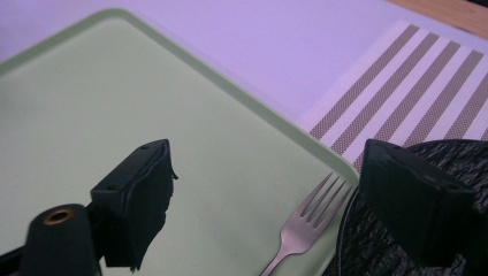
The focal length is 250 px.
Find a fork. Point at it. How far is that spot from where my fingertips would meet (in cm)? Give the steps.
Where the fingertips would meet: at (263, 152), depth: about 11.2 cm
Fork: at (305, 224), depth: about 18.2 cm
Ahead = object depth - fingertip depth = 18.2 - 11.2 = 7.0 cm
Right of the fingertips: about 3.6 cm
Down from the fingertips: about 5.7 cm
Total distance = sqrt(ahead^2 + right^2 + down^2) = sqrt(7.0^2 + 3.6^2 + 5.7^2) = 9.7 cm
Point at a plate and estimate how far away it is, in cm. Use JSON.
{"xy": [373, 246], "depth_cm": 15.9}
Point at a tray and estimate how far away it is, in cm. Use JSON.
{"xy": [115, 104], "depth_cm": 25.1}
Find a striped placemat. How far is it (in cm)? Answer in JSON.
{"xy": [403, 81], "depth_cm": 25.0}
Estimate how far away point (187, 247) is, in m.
0.18
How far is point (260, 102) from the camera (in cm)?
22.6
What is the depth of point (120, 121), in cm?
23.9
